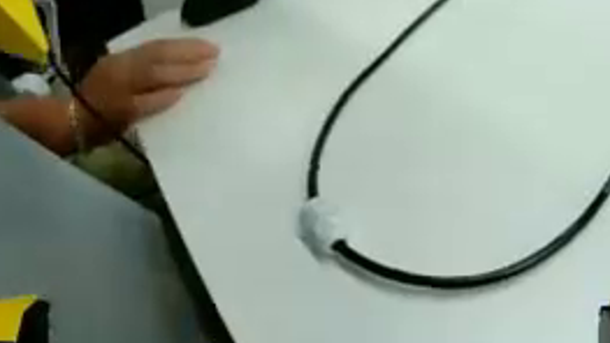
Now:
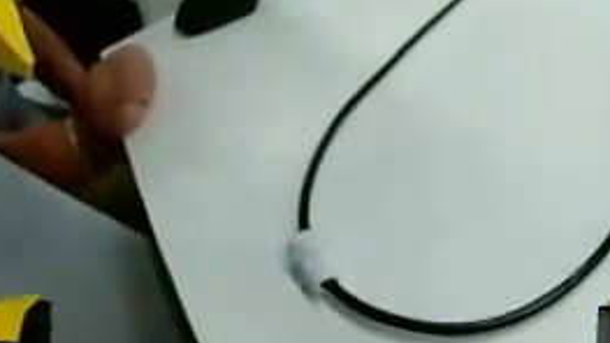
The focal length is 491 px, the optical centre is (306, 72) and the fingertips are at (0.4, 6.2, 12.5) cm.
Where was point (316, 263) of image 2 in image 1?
[326, 227]
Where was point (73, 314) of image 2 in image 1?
[78, 296]
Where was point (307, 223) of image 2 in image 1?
[315, 192]
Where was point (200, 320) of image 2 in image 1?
[214, 287]
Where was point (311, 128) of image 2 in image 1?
[317, 109]
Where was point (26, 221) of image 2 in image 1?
[46, 200]
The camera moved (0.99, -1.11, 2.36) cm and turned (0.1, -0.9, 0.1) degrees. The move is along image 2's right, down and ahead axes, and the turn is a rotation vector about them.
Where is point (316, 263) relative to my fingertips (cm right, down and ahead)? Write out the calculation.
Same point in image 1: (326, 227)
Lens distortion: too large to triangulate
Depth: about 24.3 cm
Right of the camera: about 0.6 cm
Down from the camera: about 10.0 cm
From the fingertips = (right, down, depth) - fingertips = (0.6, 10.0, 24.3) - (0.4, 6.2, 12.5) = (0.2, 3.8, 11.8) cm
Between the fingers? no
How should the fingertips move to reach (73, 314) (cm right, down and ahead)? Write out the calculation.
Same point in image 1: (78, 296)
Lens distortion: too large to triangulate
Depth: about 22.6 cm
Right of the camera: about -12.9 cm
Down from the camera: about 13.4 cm
From the fingertips = (right, down, depth) - fingertips = (-12.9, 13.4, 22.6) - (0.4, 6.2, 12.5) = (-13.3, 7.2, 10.1) cm
Between the fingers? no
